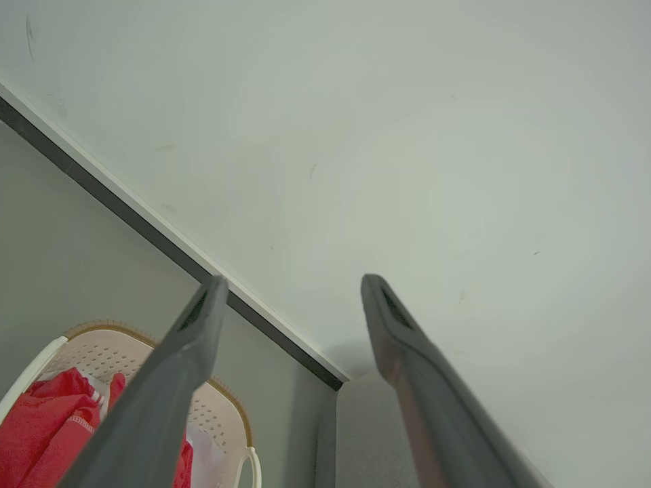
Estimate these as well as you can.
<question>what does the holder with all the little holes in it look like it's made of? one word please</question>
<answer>plastic</answer>
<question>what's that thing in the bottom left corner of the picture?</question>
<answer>a laundry basket with red fabric in it</answer>
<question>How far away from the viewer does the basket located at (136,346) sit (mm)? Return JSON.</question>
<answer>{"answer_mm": 395}</answer>
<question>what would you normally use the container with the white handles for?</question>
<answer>it's normally used for holding or carrying laundry.</answer>
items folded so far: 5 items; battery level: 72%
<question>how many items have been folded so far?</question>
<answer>5 items</answer>
